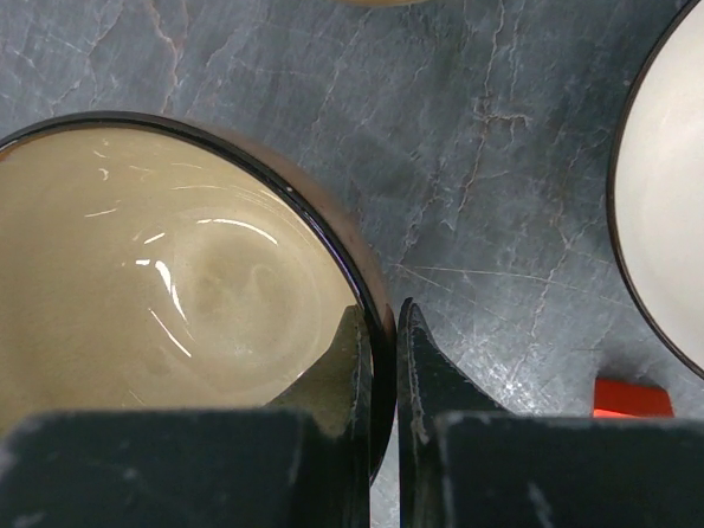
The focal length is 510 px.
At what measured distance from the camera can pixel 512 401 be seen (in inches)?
7.95

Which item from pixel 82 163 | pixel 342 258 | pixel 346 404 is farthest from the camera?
pixel 82 163

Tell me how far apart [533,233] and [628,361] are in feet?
0.191

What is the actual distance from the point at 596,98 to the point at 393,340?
0.117 meters

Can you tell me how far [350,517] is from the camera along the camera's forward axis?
0.206 feet

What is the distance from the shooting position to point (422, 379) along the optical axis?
0.294ft

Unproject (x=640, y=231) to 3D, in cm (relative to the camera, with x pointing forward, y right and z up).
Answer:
(11.7, 7.0, 0.8)

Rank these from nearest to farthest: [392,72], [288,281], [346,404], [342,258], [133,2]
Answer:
[346,404]
[342,258]
[288,281]
[392,72]
[133,2]

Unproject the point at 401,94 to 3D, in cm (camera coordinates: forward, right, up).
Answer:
(20.0, 2.0, 6.7)

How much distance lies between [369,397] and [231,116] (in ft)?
0.618

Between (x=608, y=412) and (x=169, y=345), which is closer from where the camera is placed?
(x=608, y=412)

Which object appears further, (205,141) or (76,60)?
(76,60)

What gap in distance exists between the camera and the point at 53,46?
0.924 feet

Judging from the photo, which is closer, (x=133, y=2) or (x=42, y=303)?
(x=42, y=303)

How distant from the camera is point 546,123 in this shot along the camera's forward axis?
0.582 ft

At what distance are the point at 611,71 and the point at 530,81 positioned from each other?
0.027 m

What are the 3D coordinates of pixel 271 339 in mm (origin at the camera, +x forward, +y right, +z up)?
(182, -28, -26)

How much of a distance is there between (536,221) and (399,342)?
0.326 ft

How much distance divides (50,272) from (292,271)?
0.074 meters

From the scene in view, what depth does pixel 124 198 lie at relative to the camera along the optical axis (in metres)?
0.161

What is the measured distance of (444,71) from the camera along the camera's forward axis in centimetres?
19.0

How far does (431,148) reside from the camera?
0.650 feet

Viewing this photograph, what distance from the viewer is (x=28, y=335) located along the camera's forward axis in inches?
6.48
